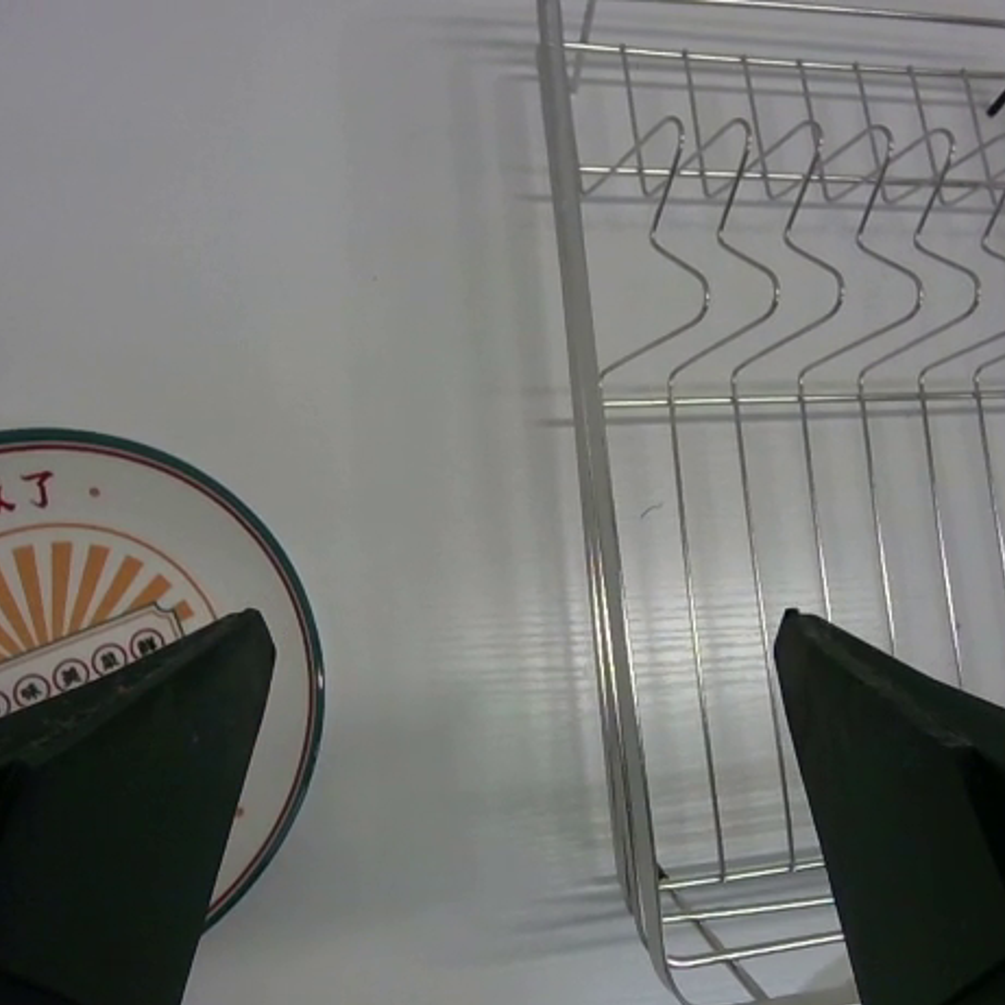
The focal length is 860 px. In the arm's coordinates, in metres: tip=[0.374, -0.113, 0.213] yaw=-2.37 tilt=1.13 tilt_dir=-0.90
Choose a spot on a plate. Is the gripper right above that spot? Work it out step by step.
Plate: at (29, 561)
Spot straight below the gripper: (433, 694)
Offset right in the picture ≈ -0.151 m
Offset up in the picture ≈ 0.048 m
Picture right, in the arm's axes = (cos(yaw), sin(yaw)) = (cos(-2.37), sin(-2.37)) = (-0.717, -0.697)
Picture up, in the arm's axes = (-sin(yaw), cos(yaw)) = (0.697, -0.717)
Move = offset right · picture right + offset up · picture up = -0.151 · (-0.717, -0.697) + 0.048 · (0.697, -0.717) = (0.142, 0.071) m
Target = tip + move = (0.374, -0.113) + (0.142, 0.071) = (0.516, -0.042) m
Distance to move = √(0.142² + 0.071²) = 0.159 m
Lined up (within 0.02 m)? 0.159 ≥ 0.02, so no
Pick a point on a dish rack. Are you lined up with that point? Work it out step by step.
Dish rack: at (846, 338)
Spot straight below the gripper: (433, 694)
Offset right in the picture ≈ 0.194 m
Offset up in the picture ≈ 0.168 m
Picture right, in the arm's axes = (cos(yaw), sin(yaw)) = (cos(-2.37), sin(-2.37)) = (-0.717, -0.697)
Picture up, in the arm's axes = (-sin(yaw), cos(yaw)) = (0.697, -0.717)
Move = offset right · picture right + offset up · picture up = 0.194 · (-0.717, -0.697) + 0.168 · (0.697, -0.717) = (-0.022, -0.256) m
Target = tip + move = (0.374, -0.113) + (-0.022, -0.256) = (0.352, -0.369) m
Distance to move = √((-0.022)² + (-0.256)²) = 0.257 m
Lined up (within 0.02 m)? 0.257 ≥ 0.02, so no
